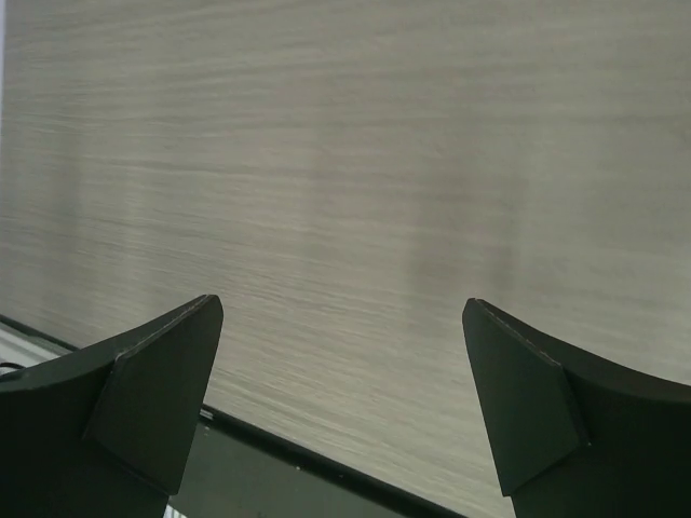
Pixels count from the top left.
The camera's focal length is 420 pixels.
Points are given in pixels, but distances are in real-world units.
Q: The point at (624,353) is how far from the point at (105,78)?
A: Best guess: 55.1 cm.
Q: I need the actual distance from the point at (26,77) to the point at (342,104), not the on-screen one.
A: Roughly 47.0 cm in a straight line.
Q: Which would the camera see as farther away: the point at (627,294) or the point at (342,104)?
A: The point at (342,104), by depth.
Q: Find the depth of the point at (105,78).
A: I'd estimate 46.7 cm.
